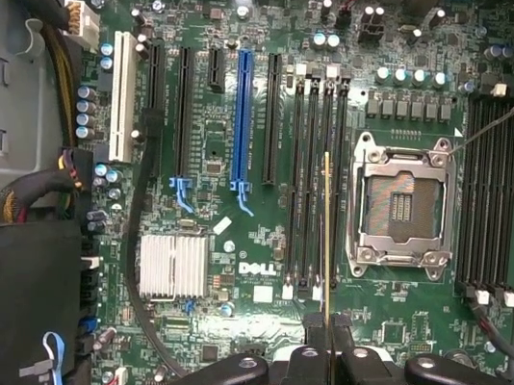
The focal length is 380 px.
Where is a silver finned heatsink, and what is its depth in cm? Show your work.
Location: (174, 262)
Opposite edges: (139, 265), (207, 268)
Size in the image = √((207 − 139)² + (268 − 265)²) = 68 px
Real size ≈ 4.7 cm
Depth = focal length × real size ÷ size in the image = 380 × 4.7 ÷ 68 = 26.3 cm
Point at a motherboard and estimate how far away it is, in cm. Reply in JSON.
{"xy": [295, 99], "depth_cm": 26.6}
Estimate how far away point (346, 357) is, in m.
0.110
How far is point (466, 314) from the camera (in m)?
0.278
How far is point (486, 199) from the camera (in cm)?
27.1
